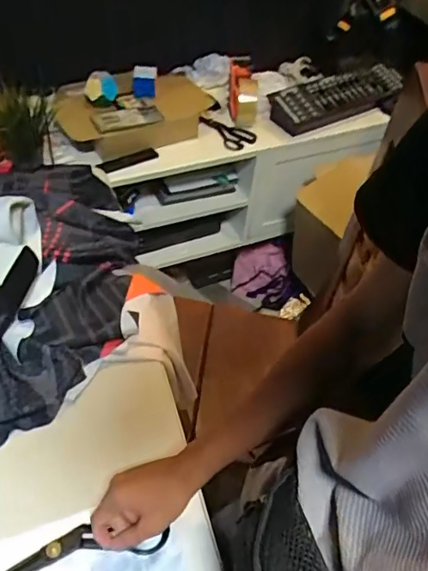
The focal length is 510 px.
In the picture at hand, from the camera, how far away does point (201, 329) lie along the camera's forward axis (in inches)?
45.67

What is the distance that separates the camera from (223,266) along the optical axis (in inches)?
73.05

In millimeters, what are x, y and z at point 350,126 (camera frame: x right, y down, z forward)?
(388, -452, 1489)

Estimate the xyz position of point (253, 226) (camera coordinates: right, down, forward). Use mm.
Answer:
(120, -178, 1562)

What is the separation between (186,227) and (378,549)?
1.210 meters

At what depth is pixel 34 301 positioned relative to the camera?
0.769 m

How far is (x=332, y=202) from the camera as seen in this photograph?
1385 mm

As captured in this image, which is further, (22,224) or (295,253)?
(295,253)

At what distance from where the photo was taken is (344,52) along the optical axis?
1463mm

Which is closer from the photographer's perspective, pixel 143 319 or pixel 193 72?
pixel 143 319

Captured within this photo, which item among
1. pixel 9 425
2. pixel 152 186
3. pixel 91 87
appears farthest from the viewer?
pixel 152 186

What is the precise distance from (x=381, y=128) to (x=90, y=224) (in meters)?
1.028

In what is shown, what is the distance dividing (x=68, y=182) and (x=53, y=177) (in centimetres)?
3.5

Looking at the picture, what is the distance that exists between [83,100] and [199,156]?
32.4cm

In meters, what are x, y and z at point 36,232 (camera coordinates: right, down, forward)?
(-0.262, -0.078, 0.753)

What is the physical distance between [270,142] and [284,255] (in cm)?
49.0

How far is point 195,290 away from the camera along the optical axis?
6.046 ft

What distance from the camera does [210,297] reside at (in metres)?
1.892

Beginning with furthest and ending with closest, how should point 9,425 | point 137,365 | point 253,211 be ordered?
point 253,211 → point 137,365 → point 9,425

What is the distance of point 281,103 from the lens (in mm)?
1397

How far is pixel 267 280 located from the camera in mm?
1815

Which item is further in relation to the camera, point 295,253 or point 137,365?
point 295,253

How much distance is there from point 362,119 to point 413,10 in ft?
1.034
